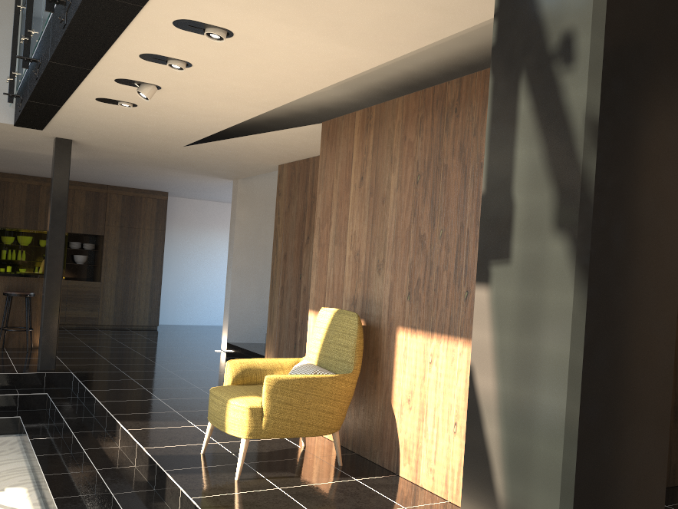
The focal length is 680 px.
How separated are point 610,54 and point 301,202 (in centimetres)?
749

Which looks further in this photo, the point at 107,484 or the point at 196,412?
the point at 196,412

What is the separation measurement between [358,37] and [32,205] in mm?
10164

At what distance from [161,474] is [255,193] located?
668cm

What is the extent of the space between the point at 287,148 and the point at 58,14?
134 inches

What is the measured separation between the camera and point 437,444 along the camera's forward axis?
4.34 meters

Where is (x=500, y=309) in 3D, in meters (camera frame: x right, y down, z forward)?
(0.20, 0.07, 0.83)

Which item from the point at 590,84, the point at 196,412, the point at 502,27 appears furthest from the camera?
the point at 196,412

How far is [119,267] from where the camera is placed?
1305 cm

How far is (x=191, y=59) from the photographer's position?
4479mm

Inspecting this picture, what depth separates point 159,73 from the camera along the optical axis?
4871mm

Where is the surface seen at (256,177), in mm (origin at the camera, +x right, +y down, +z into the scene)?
(-1295, -1205, 10746)

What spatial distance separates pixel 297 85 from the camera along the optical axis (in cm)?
492

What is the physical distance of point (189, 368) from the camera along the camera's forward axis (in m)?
8.79

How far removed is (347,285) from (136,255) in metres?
8.68

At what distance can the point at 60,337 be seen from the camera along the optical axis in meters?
11.1

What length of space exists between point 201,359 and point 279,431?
213 inches

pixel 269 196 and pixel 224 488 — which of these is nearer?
pixel 224 488

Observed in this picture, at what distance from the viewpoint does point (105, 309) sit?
12933 mm

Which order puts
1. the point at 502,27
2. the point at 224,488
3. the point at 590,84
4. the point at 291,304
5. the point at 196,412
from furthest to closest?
the point at 291,304
the point at 196,412
the point at 224,488
the point at 502,27
the point at 590,84

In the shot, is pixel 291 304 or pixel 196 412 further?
pixel 291 304

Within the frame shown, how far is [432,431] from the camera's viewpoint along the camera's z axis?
4.39 metres

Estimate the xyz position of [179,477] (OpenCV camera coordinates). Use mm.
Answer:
(-1023, 1423, 4351)
